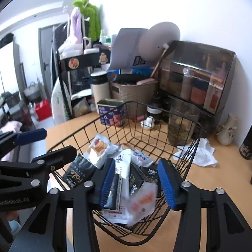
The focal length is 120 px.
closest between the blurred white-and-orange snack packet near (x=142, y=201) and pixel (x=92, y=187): pixel (x=92, y=187)
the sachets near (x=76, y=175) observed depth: 18 centimetres
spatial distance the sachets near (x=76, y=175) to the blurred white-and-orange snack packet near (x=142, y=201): 12 centimetres
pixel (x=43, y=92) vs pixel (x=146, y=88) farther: pixel (x=43, y=92)
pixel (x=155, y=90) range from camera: 44 centimetres
